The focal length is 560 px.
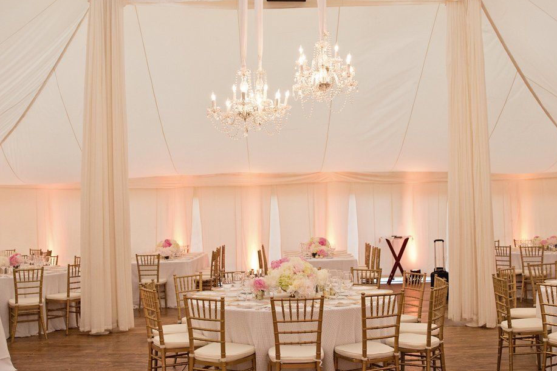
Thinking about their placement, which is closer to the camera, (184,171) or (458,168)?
(458,168)

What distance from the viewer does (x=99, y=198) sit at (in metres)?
7.81

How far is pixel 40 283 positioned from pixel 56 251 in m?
7.57

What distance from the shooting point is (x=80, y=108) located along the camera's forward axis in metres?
11.3

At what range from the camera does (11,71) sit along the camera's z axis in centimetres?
872

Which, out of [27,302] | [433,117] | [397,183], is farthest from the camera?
[397,183]

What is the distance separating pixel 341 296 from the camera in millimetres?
5295

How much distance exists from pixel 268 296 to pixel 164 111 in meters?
6.79

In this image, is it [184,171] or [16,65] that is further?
[184,171]

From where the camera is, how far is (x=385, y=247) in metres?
13.9

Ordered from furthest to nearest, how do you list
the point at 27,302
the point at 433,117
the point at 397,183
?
the point at 397,183 > the point at 433,117 > the point at 27,302

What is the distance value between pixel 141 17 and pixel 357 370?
7244 millimetres

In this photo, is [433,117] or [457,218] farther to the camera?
[433,117]

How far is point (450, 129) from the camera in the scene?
8.08 metres

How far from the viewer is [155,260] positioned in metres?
11.2

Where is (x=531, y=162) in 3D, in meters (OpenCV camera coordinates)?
(5.82, -0.53, 12.70)

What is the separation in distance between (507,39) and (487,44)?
766 millimetres

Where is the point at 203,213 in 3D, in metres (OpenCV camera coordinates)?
(-1.83, 0.69, 13.95)

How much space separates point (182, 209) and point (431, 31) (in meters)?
7.33

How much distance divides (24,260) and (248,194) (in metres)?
5.48

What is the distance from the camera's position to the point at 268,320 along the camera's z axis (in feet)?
15.3

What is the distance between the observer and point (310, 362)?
4272 millimetres

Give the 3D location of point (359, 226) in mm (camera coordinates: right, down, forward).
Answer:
(2011, 1029, 13851)
